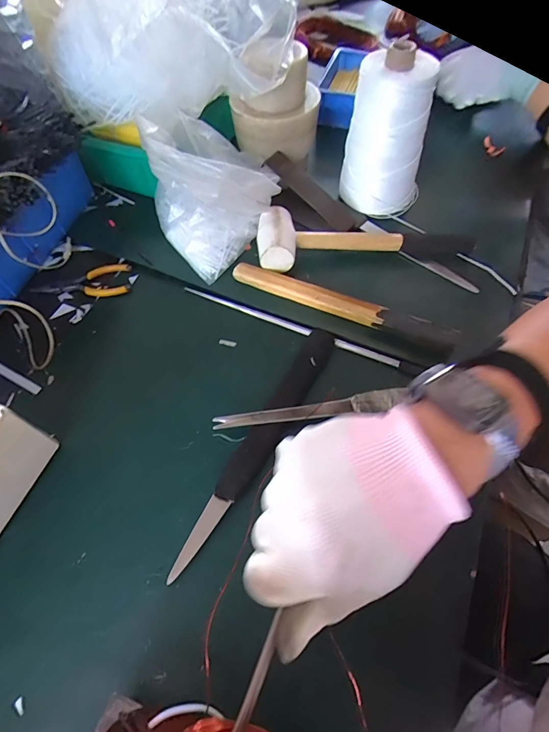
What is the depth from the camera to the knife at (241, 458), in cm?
37.5
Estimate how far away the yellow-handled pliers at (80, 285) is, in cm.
48.1
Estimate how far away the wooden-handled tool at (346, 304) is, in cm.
44.2
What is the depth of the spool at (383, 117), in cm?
46.5
